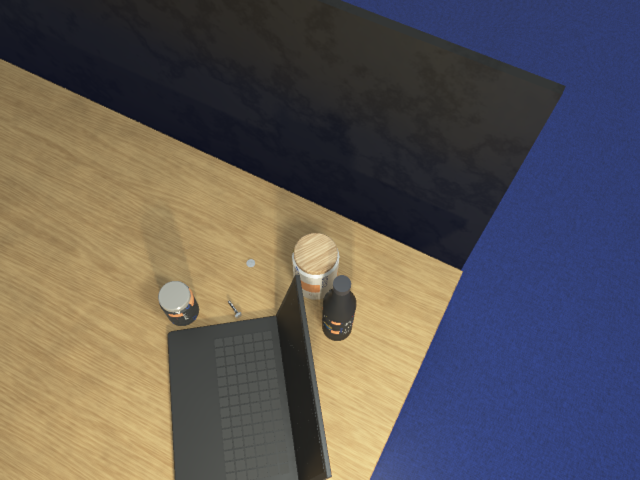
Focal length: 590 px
What's the grasp width for the jar near (x=315, y=264), in cm? Round it.

I'd estimate 8 centimetres.

So how far away from us is the laptop in this picture, in cm? Round it.

Close to 110 centimetres.

